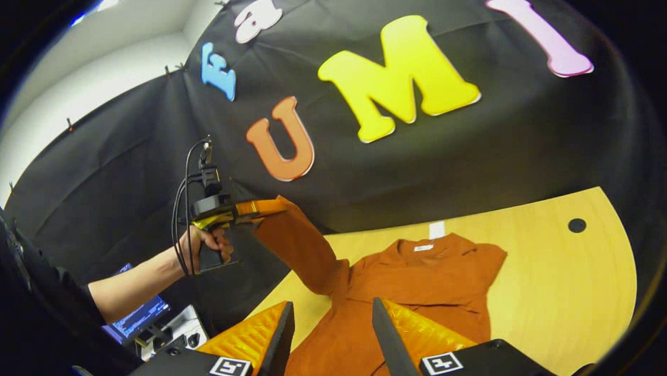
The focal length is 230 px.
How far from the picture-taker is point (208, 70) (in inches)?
32.46

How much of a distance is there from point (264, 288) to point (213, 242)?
3.398 feet

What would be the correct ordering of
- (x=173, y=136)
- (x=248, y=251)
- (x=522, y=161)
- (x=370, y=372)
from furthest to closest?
(x=248, y=251) → (x=173, y=136) → (x=522, y=161) → (x=370, y=372)

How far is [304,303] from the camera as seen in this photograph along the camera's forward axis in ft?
2.112

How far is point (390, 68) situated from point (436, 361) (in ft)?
2.146

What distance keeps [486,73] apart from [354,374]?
0.816 meters

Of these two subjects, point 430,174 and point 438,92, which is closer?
point 438,92

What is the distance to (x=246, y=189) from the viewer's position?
997mm

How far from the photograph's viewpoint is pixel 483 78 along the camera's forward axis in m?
0.414

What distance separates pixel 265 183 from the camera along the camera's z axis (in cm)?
94.2

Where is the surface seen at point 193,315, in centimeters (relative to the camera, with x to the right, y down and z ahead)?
(-63.6, 63.7, 74.3)

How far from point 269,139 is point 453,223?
0.727 m

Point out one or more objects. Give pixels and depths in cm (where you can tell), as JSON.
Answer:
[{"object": "garment", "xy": [425, 282], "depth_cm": 46.9}, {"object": "table", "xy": [558, 285]}]

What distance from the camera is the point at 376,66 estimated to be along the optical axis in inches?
21.47

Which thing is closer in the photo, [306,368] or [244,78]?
[306,368]

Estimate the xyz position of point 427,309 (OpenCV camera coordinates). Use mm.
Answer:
(206, 292, 403)

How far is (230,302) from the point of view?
114.7cm

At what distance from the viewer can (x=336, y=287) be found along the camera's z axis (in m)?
0.623
